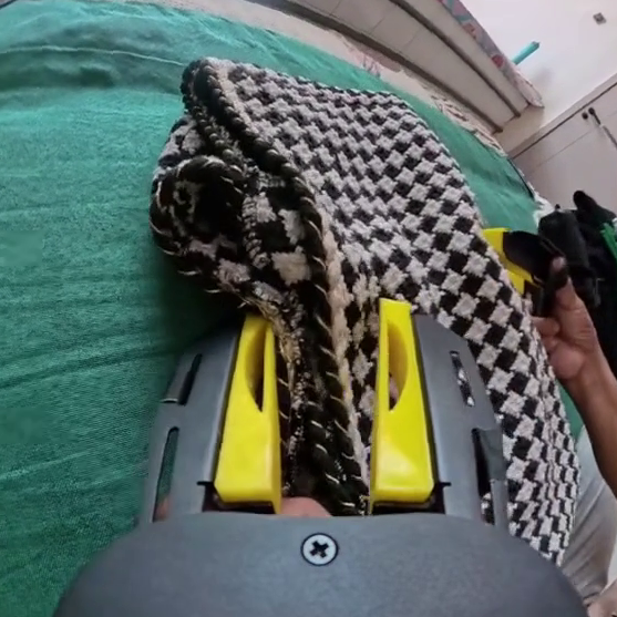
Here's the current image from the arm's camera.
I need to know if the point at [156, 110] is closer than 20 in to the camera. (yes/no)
yes
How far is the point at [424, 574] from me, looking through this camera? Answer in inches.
1.6 in
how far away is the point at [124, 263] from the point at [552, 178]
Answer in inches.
128.6 in
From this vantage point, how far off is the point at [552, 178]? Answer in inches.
84.9 in
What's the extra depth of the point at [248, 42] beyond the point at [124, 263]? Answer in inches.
7.0 in
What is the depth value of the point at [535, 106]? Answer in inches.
80.6 in
